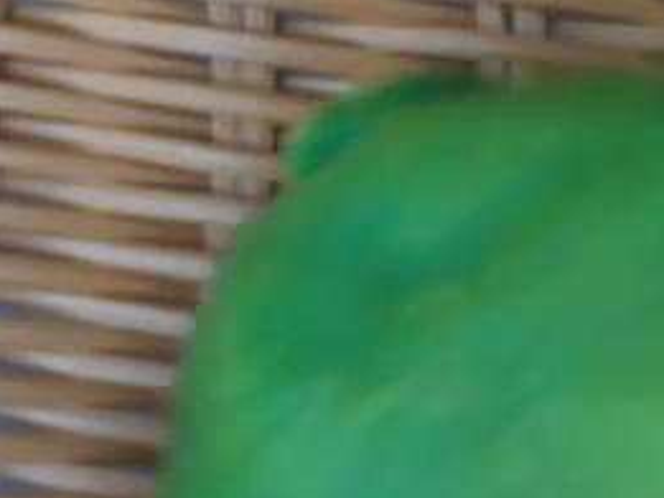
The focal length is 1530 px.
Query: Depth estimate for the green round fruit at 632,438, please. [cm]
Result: 9.3 centimetres.
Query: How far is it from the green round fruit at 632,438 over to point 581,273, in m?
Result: 0.012 metres.
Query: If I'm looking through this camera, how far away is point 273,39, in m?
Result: 0.138 metres.
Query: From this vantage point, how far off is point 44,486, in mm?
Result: 144 millimetres.
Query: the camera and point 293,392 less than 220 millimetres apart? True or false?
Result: True.
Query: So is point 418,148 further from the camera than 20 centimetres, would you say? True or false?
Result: False.
